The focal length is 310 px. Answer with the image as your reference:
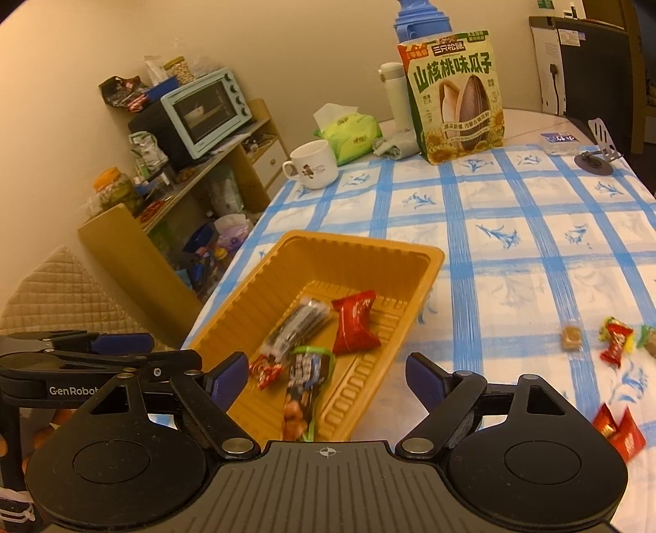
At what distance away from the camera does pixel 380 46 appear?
92.4 cm

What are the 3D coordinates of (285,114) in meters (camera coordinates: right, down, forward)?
(-0.200, -0.790, 1.267)

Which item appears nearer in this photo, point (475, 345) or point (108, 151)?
point (475, 345)

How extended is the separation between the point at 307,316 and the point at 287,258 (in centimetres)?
9.1

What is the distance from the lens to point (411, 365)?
0.404 ft

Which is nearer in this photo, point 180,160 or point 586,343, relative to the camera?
point 586,343

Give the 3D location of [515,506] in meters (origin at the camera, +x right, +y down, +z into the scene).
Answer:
(0.032, 0.038, 0.035)

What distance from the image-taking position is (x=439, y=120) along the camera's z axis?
47.1 centimetres

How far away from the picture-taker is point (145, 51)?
929mm

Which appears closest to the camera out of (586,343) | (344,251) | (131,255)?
(586,343)

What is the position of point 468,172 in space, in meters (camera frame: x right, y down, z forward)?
(0.251, -0.200, 0.485)

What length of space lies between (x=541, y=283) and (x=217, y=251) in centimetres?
101.1

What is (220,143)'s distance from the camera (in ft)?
3.721

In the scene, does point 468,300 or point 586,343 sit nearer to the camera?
point 586,343

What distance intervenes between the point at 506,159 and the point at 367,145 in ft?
1.032

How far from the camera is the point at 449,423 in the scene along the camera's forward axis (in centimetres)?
6.4

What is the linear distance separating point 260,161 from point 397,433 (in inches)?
48.90

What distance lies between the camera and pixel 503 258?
33.1cm

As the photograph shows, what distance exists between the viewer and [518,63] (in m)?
0.775

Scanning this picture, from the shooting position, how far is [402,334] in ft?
0.775

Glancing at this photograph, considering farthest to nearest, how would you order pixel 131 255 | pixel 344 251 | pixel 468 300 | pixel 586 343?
pixel 131 255 → pixel 344 251 → pixel 468 300 → pixel 586 343

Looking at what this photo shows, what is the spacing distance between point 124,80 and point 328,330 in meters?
1.374

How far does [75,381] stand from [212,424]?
10.8 cm
